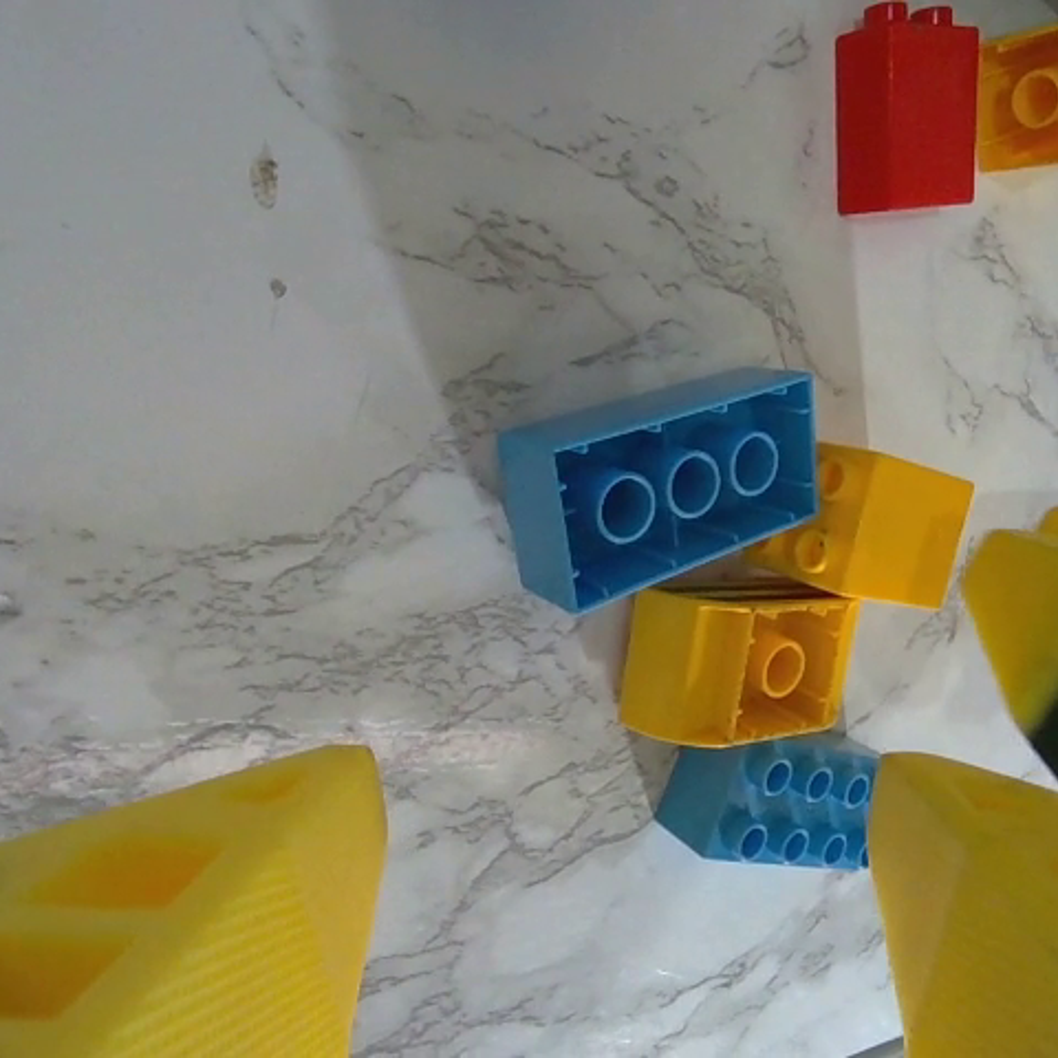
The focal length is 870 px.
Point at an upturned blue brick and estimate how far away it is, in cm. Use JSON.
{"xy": [666, 486], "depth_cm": 16.0}
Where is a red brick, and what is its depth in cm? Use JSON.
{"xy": [904, 111], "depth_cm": 18.7}
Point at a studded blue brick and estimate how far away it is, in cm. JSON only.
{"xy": [776, 805], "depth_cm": 20.7}
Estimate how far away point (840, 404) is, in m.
0.217
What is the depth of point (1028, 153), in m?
0.219
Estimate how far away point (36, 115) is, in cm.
11.4
